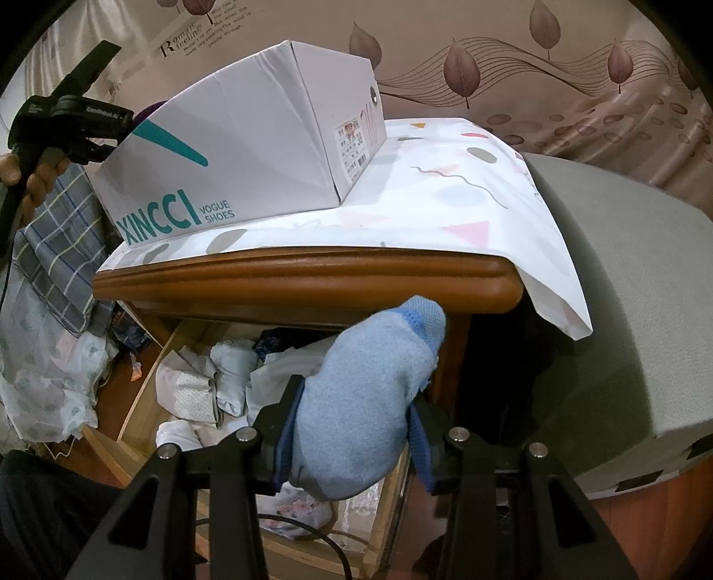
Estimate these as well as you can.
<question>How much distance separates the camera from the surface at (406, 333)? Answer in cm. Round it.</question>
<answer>11 centimeters</answer>
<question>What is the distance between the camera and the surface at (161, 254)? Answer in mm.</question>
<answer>197 millimeters</answer>
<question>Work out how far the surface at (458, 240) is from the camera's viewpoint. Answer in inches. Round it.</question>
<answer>5 inches</answer>
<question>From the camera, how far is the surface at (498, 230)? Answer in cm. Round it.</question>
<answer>12 centimeters</answer>
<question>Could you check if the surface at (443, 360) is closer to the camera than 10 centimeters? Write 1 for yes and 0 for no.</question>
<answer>0</answer>
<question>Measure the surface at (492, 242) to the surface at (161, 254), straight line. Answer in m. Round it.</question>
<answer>0.25 meters</answer>
